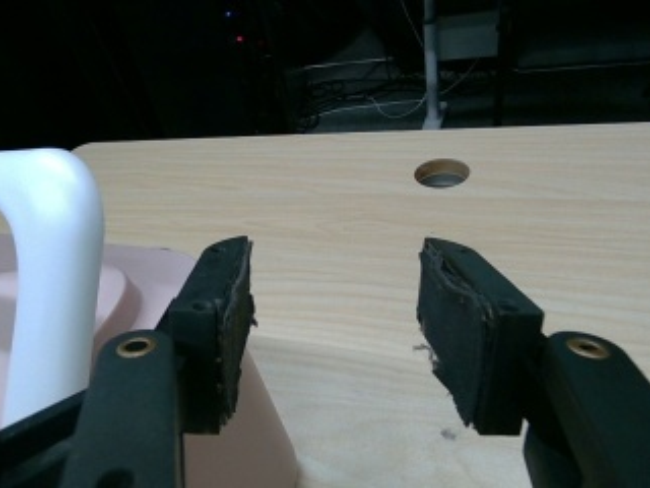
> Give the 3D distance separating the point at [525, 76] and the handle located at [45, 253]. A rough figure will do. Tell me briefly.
Around 121 cm, point to point.
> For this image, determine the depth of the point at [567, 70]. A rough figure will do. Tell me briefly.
Around 105 cm.
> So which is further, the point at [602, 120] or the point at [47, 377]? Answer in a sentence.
That's the point at [602, 120].
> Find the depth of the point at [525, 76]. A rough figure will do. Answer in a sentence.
It's roughly 110 cm from the lens.
